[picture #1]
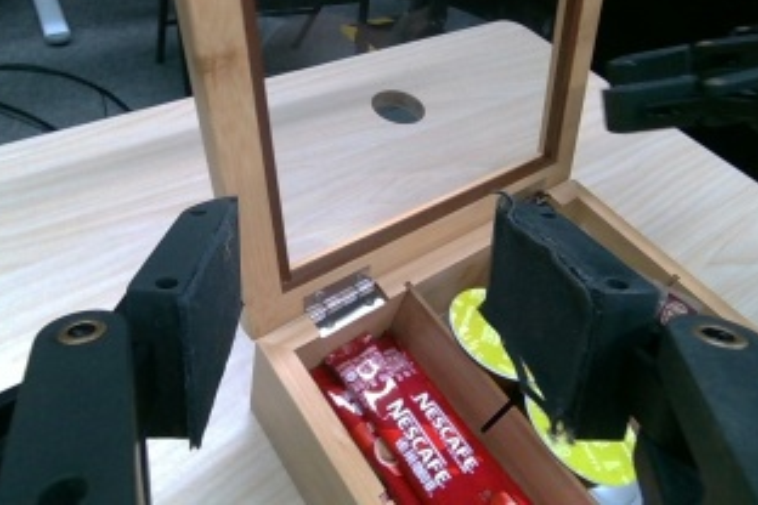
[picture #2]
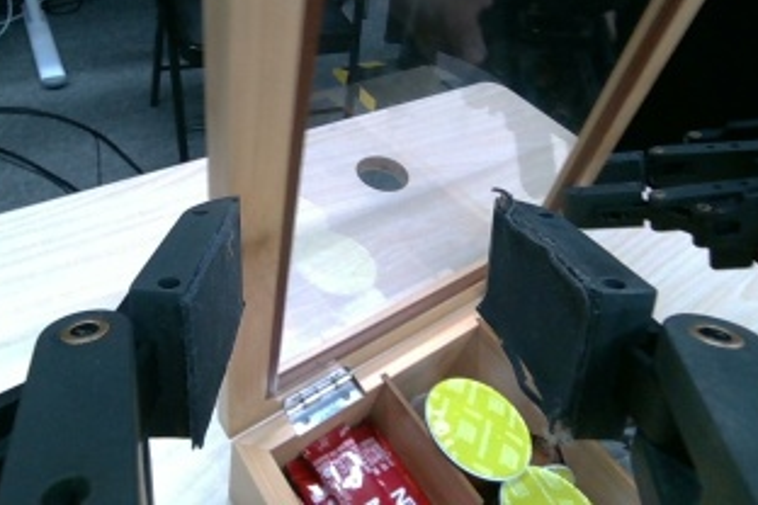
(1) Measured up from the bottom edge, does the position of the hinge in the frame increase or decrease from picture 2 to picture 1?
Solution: increase
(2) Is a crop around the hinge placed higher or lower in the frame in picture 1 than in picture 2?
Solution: higher
